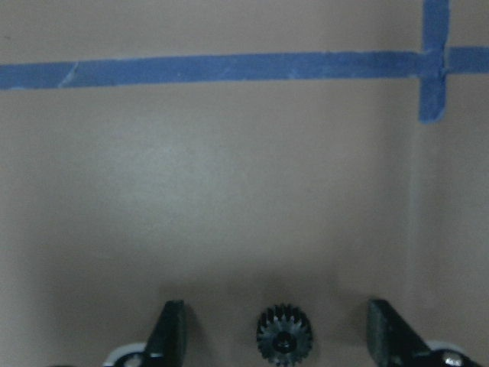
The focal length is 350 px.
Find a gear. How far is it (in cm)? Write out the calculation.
Pixel: (284, 334)
Endpoints: (257, 335), (311, 335)
Apparent span = 311 - 257 = 54 px
Actual span ≈ 2.1 cm
Distance = focal length · actual span / apparent span = 350 · 2.1 / 54 = 13.6 cm
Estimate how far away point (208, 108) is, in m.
0.139
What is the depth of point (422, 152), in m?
0.137
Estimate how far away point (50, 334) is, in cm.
15.4
